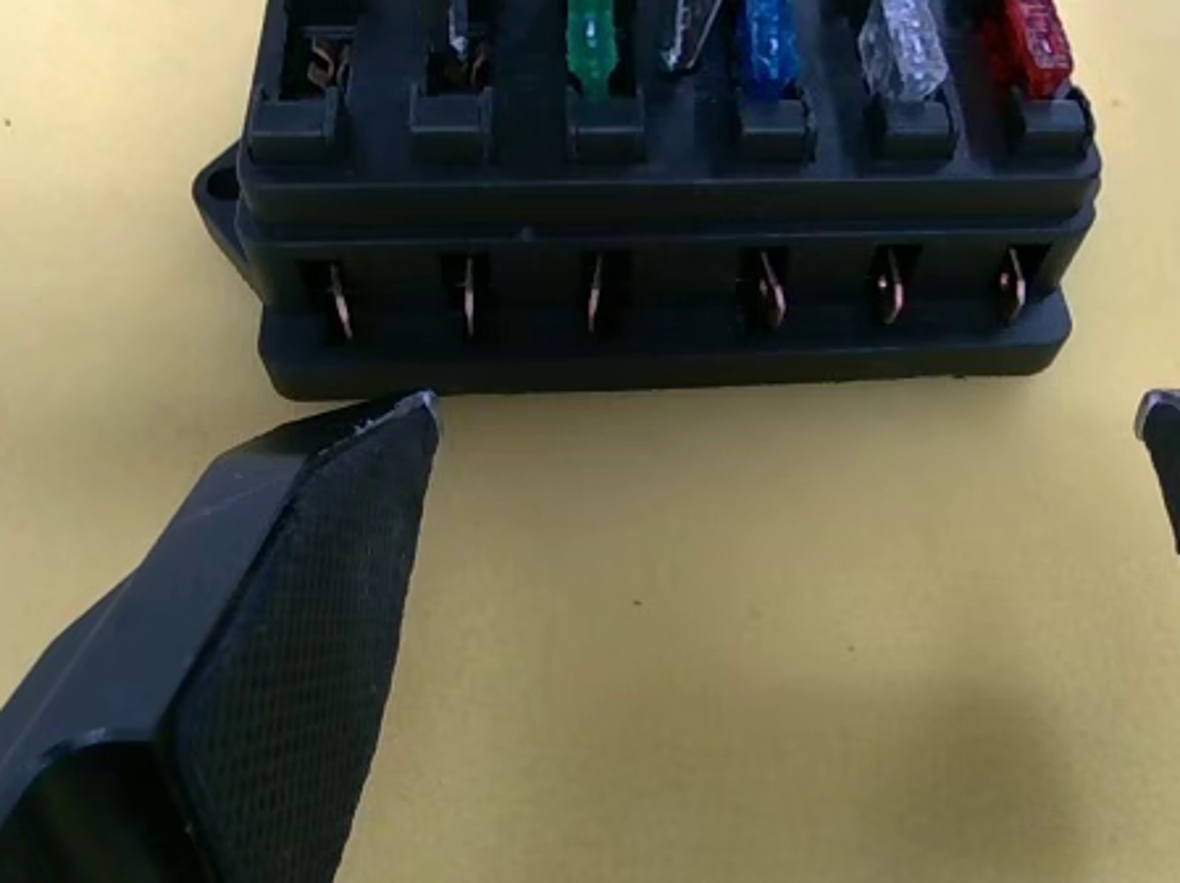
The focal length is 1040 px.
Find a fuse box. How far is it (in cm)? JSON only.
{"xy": [655, 229], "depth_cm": 10.9}
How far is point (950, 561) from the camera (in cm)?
11.6
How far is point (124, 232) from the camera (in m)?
0.130
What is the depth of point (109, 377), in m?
0.120
